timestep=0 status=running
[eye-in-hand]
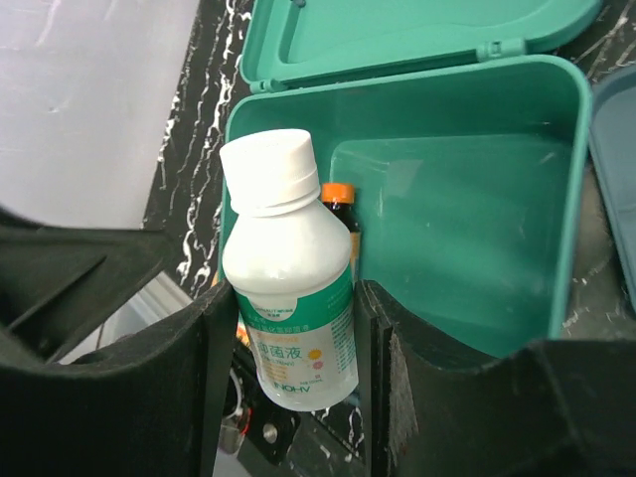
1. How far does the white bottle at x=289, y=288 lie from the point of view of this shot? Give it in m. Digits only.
0.120
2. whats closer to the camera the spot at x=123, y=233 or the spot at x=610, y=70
spot at x=123, y=233
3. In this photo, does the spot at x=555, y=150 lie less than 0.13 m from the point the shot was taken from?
No.
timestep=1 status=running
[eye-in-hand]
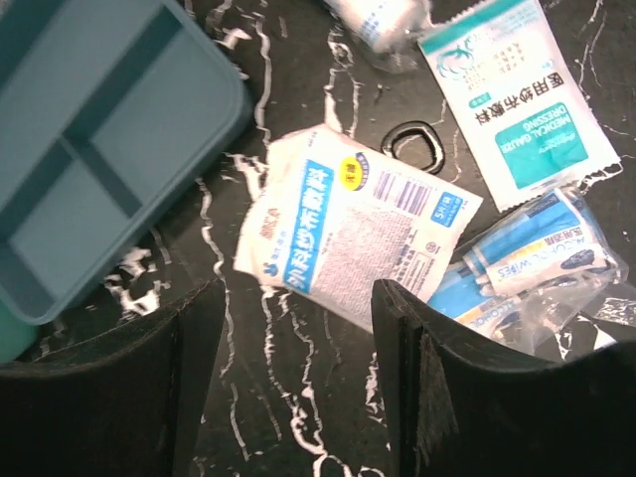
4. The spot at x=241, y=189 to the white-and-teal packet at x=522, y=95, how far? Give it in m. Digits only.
0.162
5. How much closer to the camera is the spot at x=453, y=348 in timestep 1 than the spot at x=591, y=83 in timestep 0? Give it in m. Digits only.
0.173
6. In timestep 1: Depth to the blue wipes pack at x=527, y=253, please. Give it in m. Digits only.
0.184
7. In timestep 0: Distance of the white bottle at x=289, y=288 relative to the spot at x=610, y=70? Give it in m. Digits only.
0.262
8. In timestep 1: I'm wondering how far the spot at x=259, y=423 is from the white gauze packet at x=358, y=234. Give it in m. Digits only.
0.146
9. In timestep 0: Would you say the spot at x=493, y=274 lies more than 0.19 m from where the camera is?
Yes.
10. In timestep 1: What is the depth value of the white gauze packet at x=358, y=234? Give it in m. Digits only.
0.203
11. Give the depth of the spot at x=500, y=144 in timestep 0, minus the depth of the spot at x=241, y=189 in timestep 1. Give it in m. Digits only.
0.045
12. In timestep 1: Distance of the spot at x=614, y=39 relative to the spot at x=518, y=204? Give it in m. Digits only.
0.090
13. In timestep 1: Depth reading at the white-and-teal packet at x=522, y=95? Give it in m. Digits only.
0.196
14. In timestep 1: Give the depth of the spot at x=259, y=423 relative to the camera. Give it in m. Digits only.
0.254
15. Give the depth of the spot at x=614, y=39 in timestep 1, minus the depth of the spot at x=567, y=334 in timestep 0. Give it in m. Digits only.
-0.075
